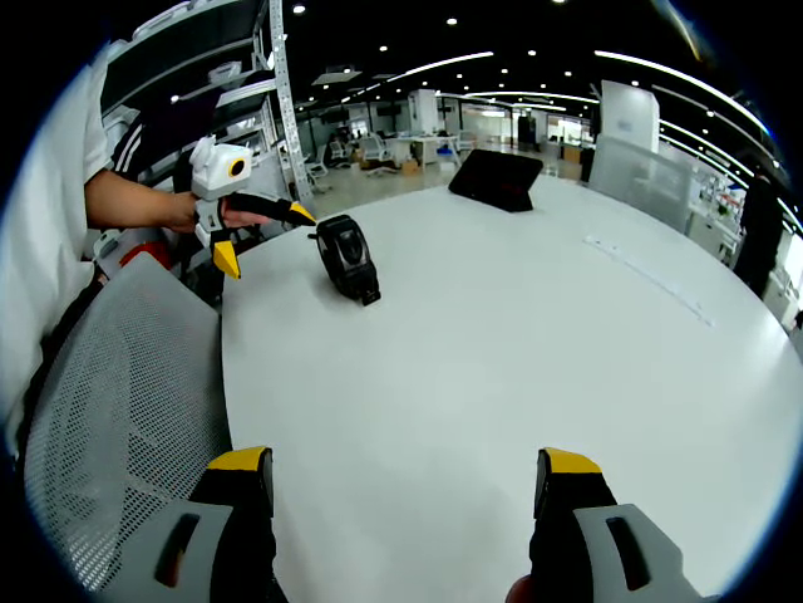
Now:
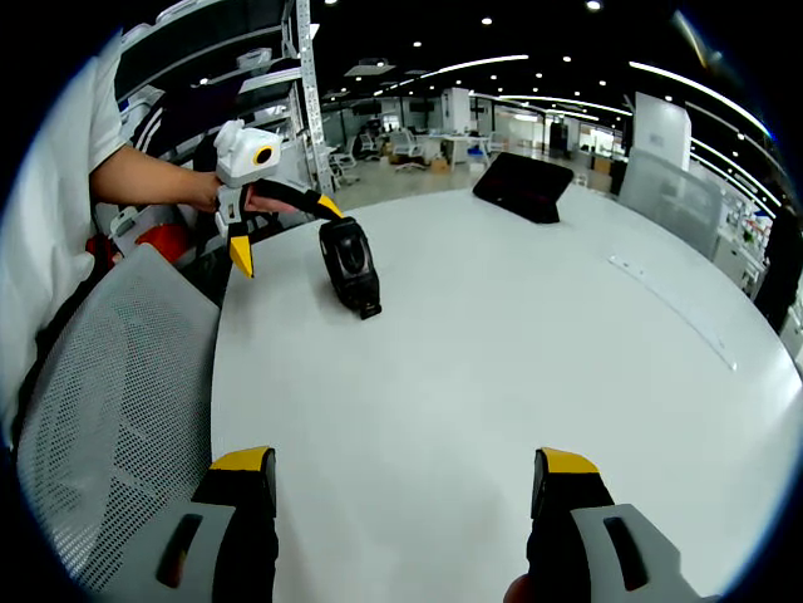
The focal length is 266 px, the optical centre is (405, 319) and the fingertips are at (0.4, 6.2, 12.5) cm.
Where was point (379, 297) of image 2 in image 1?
[378, 284]
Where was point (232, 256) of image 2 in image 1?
[219, 265]
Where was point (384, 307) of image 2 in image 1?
[382, 295]
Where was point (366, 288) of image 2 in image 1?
[366, 277]
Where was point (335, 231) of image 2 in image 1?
[332, 228]
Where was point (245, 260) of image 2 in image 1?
[233, 266]
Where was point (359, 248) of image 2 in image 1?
[357, 240]
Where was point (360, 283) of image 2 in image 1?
[360, 272]
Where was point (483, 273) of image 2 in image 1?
[469, 258]
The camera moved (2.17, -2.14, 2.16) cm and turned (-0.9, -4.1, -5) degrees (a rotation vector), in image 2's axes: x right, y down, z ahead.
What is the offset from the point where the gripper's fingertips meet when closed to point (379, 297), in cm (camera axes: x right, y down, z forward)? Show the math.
Same point in image 1: (378, 284)
Lens distortion: small
With the camera's turn undone = (378, 284) rotated by (0.9, 4.1, 5) degrees = (400, 279)
Disparity in x = 400 − 379 = 21 px
Pixels from centre = 400 − 405 = -5 px
Depth = (focal length × move right − pixels from centre × move ahead) ÷ disparity = (266 × 2.17 − (-5) × 2.16) ÷ 21 = (577.22 − (-10.8)) ÷ 21 = 588.02 ÷ 21 = 28.0 cm
Right of the camera = (x − centre x) × depth ÷ focal length = (379 − 405) × 28.0 ÷ 266 = -2.7 cm
Down from the camera = (y − centre y) × depth ÷ focal length = (297 − 319) × 28.0 ÷ 266 = -2.3 cm
Offset = (right, down, depth) − fingertips = (-2.7, -2.3, 28.0) − (0.4, 6.2, 12.5) = (-3.1, -8.5, 15.5) cm
Between the fingers? no
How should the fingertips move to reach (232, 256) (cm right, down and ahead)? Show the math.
Same point in image 1: (219, 265)
Lens distortion: too large to triangulate
Estimated depth ≈ 23.7 cm
Right of the camera ≈ -18.5 cm
Down from the camera ≈ -6.7 cm
Offset = (right, down, depth) − fingertips = (-18.5, -6.7, 23.7) − (0.4, 6.2, 12.5) = (-18.9, -12.9, 11.2) cm
Between the fingers? no
